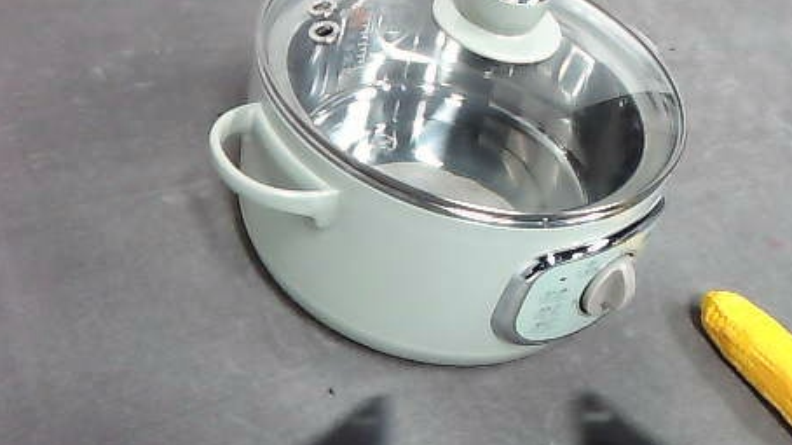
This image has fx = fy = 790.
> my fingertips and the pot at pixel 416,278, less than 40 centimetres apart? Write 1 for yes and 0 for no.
1
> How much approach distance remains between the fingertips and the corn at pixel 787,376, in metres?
Estimated 0.313 metres.
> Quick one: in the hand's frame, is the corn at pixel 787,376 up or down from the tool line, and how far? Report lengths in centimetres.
You'd move 16.3 centimetres down.
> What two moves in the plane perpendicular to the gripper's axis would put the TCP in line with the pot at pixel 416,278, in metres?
The gripper should go 0.032 metres to the left and 0.072 metres down.
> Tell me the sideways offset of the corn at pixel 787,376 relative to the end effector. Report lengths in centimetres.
Estimate: 18.6 centimetres to the right.
